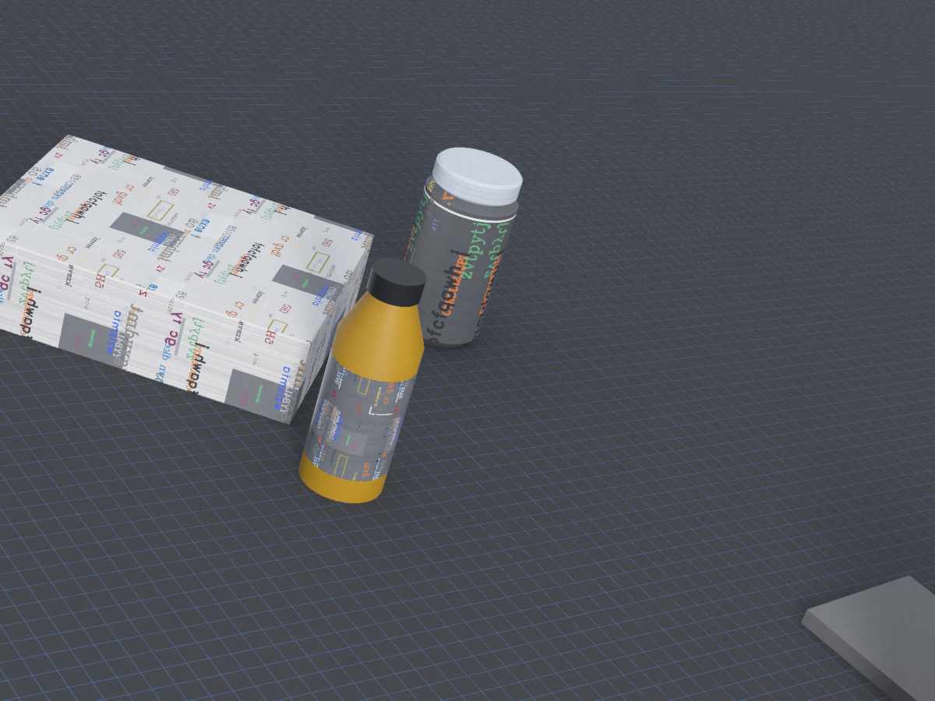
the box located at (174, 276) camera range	1.13m.
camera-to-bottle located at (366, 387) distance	1.04m.
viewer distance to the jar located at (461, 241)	1.22m.
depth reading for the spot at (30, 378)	1.10m.
